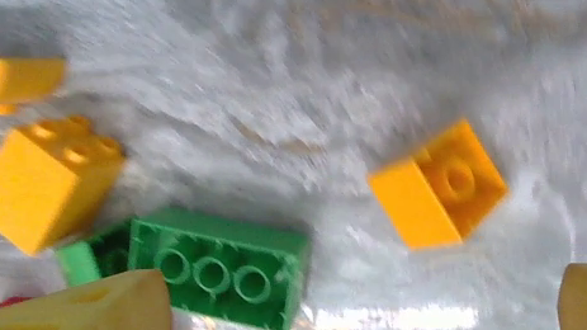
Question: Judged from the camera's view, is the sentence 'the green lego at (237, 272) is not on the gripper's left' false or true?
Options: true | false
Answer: false

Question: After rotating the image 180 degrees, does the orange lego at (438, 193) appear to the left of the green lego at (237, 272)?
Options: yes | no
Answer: yes

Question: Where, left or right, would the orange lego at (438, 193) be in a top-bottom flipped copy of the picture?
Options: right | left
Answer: right

